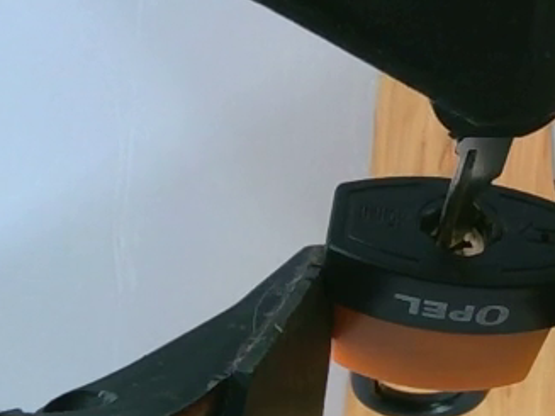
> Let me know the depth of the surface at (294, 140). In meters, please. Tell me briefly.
Depth: 0.731 metres.
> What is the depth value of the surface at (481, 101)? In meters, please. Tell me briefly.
0.093 metres, roughly.
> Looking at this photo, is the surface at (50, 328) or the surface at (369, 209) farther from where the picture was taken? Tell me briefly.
The surface at (50, 328) is the more distant one.
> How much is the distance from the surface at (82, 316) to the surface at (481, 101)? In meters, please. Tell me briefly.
Around 0.632 metres.
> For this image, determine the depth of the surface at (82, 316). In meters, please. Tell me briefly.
Maybe 0.687 metres.
